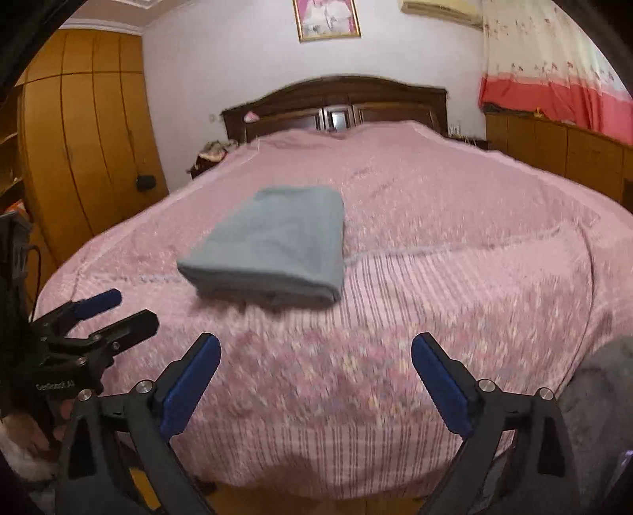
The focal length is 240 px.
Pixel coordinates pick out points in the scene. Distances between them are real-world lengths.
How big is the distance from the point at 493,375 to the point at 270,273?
228 millimetres

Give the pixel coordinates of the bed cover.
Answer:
[435,245]

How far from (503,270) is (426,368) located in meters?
0.229

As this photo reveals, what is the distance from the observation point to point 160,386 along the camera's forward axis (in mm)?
68

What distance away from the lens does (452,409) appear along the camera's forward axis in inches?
2.70

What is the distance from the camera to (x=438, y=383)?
0.274 feet

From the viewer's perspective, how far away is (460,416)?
6.2 cm

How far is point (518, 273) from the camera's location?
0.222m

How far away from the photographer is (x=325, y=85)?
6.176 feet

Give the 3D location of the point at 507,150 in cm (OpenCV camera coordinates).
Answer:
(172.5, -105.5, 148.0)

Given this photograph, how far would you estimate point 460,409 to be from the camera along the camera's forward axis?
63 mm

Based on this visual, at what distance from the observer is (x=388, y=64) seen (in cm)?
178.0

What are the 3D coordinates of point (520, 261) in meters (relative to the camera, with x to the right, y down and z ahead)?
(0.274, -0.008, 0.238)

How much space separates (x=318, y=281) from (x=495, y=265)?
0.222m
